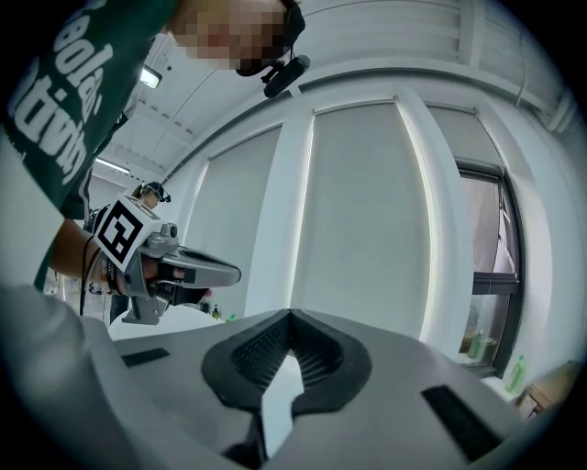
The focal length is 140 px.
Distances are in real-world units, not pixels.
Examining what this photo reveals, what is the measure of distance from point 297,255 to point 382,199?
1.969 ft

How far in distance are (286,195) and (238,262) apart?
62.4 cm

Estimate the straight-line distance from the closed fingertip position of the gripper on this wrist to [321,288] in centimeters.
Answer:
69.9

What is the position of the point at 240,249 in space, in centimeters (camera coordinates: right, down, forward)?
(-40.8, 10.1, 103.4)

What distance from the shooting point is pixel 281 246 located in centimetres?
74.2

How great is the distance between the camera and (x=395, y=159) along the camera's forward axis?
690mm

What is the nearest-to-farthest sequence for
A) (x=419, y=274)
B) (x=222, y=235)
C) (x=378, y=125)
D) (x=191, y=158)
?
1. (x=419, y=274)
2. (x=378, y=125)
3. (x=222, y=235)
4. (x=191, y=158)

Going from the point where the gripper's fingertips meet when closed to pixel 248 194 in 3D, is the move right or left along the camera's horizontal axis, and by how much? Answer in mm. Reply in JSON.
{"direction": "left", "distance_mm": 385}

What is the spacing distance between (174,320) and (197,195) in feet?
5.097

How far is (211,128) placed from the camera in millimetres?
1433

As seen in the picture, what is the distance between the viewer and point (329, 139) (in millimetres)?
934

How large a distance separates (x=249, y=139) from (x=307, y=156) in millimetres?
903

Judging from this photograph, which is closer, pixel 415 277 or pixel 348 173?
pixel 415 277

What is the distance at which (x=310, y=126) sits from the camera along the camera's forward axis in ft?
3.273

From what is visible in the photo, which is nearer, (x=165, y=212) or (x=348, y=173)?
(x=348, y=173)

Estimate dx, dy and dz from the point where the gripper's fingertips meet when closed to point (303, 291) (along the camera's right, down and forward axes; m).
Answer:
(0.063, 0.270, 0.673)

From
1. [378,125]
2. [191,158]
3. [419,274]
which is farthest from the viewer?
[191,158]

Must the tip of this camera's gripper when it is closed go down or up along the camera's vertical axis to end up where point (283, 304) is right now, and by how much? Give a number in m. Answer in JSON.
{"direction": "down", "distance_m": 0.339}

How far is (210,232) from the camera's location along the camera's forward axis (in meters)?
1.252

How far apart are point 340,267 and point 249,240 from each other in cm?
67.5

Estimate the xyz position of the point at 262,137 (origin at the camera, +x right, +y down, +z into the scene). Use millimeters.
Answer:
(-325, -1049, 1272)

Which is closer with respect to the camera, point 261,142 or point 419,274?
point 419,274

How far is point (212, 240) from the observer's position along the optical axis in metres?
1.209

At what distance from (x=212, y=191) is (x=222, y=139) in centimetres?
78.5

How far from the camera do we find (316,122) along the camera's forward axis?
40.53 inches

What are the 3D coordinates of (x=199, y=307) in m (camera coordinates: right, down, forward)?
(-0.863, 0.650, 1.052)

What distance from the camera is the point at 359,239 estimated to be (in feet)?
2.346
